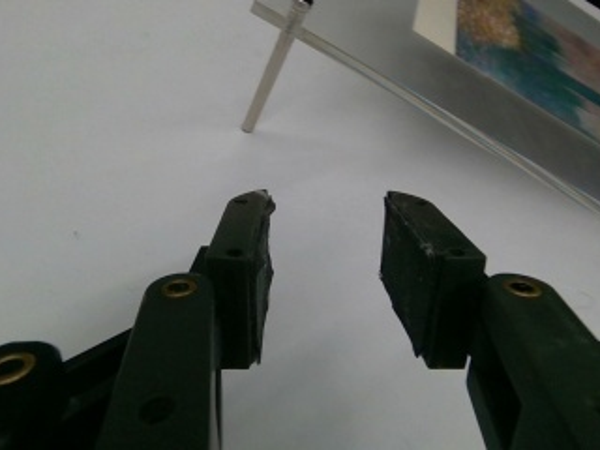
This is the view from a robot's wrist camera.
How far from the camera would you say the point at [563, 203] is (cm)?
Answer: 23.1 cm
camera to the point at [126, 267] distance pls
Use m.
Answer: 0.145 m
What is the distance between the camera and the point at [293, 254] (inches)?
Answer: 6.5 in
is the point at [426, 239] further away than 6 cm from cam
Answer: Yep
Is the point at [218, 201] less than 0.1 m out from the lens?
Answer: Nope
